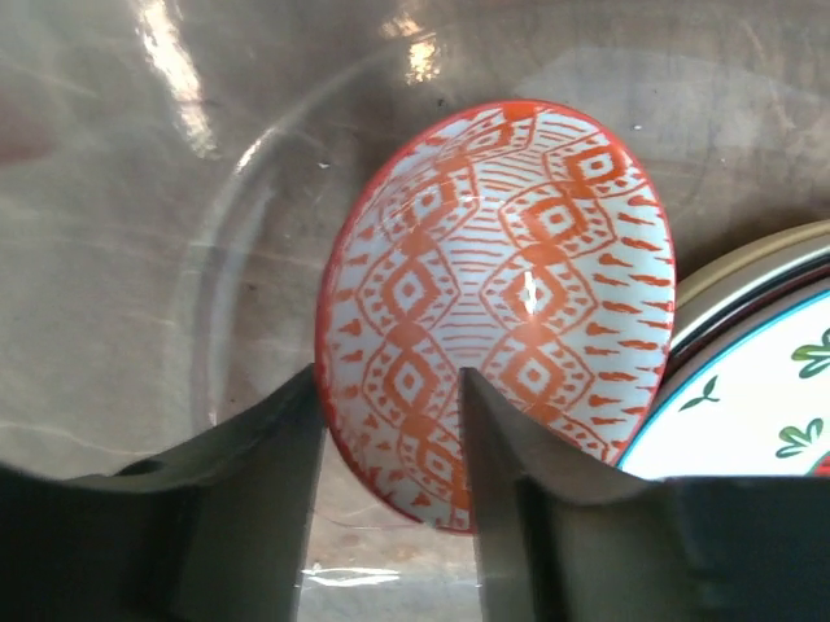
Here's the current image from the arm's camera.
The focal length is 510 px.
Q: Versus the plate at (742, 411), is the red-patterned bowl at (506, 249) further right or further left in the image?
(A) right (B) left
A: B
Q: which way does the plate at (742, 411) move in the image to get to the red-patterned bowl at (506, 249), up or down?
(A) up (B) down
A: A
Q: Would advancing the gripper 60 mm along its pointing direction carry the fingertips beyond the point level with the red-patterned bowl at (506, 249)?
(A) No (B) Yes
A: B
